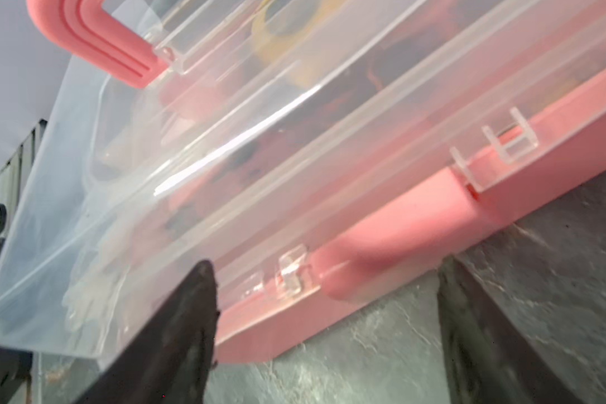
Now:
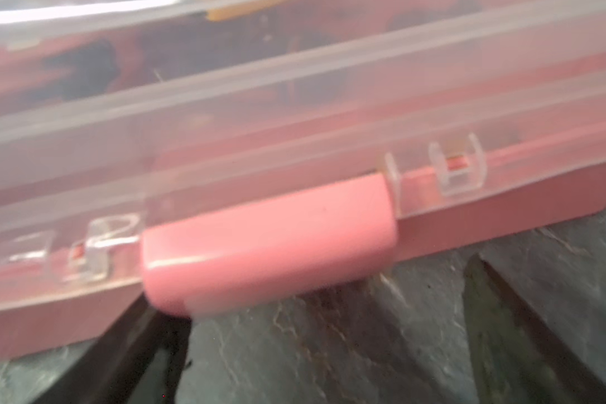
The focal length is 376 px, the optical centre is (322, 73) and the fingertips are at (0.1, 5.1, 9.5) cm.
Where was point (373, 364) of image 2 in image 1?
[535, 304]
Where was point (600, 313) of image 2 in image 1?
out of view
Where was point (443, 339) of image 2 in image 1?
[594, 268]
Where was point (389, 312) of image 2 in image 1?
[536, 258]
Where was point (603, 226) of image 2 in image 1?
out of view
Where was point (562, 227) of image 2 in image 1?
out of view
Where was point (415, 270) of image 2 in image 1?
[550, 216]
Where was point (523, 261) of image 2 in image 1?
out of view
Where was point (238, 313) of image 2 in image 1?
[411, 291]
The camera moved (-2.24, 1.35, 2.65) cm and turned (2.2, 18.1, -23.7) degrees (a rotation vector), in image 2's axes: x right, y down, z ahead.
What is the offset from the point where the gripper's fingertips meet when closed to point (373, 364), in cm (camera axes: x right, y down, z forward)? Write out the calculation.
Same point in image 1: (535, 304)
Lens distortion: small, but non-square pixels can throw off triangulation
Estimated depth ≈ 12.2 cm
Right of the camera ≈ 1.7 cm
Down from the camera ≈ 8.8 cm
From the fingertips = (right, down, depth) - fingertips = (1.7, 8.8, 12.2) - (0.1, 5.1, 9.5) = (1.6, 3.7, 2.7) cm
Between the fingers? no
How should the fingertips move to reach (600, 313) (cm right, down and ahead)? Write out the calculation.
Same point in image 1: out of view, so can't triangulate
Estimated depth ≈ 12.3 cm
Right of the camera ≈ 9.1 cm
Down from the camera ≈ 7.4 cm
From the fingertips = (right, down, depth) - fingertips = (9.1, 7.4, 12.3) - (0.1, 5.1, 9.5) = (9.0, 2.3, 2.8) cm
Between the fingers? no
